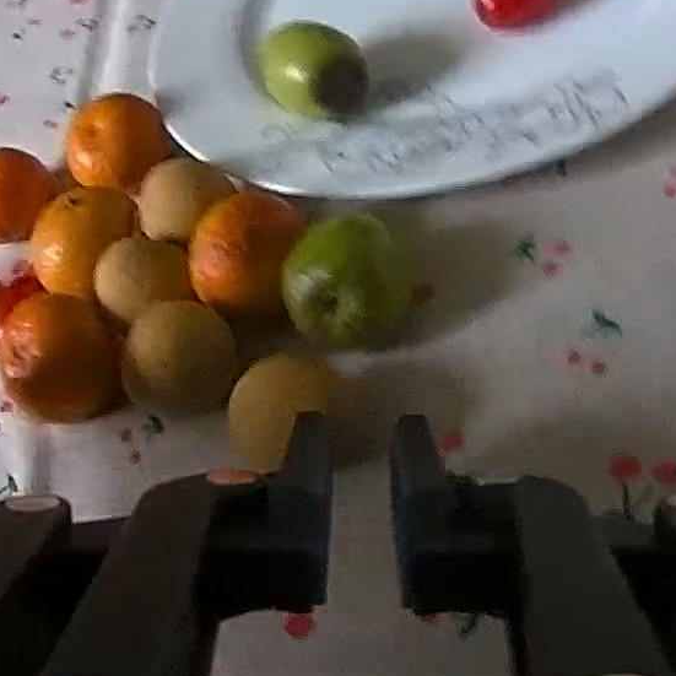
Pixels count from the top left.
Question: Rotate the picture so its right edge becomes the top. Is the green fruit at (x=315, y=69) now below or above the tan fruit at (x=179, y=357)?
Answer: above

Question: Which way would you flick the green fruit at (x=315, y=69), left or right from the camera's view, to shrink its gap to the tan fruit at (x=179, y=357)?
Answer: left

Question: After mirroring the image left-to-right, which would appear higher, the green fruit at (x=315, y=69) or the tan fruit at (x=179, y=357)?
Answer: the green fruit

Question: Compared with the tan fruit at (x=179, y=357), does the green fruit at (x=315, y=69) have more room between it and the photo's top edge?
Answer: no

